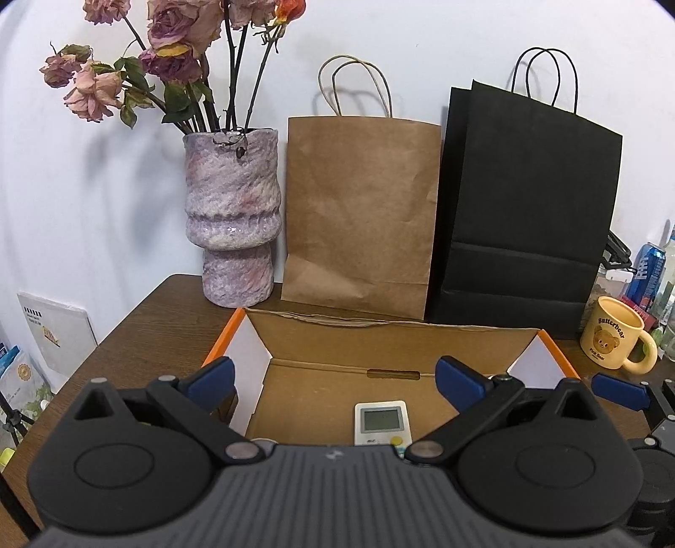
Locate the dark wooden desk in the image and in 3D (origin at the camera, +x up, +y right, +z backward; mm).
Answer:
[139,332], at (-70, -261, -358)

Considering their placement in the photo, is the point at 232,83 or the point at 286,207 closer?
the point at 232,83

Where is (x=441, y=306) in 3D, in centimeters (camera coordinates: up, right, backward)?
(-3.4, 14.0, -39.5)

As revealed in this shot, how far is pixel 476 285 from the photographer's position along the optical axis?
378mm

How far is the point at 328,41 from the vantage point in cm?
35.6

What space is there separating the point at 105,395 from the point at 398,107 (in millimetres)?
457

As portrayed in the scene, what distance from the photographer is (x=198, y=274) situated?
0.54 metres

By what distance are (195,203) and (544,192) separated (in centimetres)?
43.7

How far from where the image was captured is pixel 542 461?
4.7 centimetres

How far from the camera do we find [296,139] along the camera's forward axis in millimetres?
395

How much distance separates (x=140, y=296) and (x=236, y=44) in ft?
1.75

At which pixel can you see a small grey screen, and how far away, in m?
(382, 421), 0.254 m

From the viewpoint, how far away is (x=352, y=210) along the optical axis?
0.40m

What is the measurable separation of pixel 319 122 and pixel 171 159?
0.876 ft

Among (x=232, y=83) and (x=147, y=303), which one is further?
(x=147, y=303)

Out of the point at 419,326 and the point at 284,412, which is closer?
the point at 284,412

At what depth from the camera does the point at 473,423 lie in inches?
2.68

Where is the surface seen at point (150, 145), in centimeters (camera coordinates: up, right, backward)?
(23.5, -32.0, -44.2)

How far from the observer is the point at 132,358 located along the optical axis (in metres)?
0.31
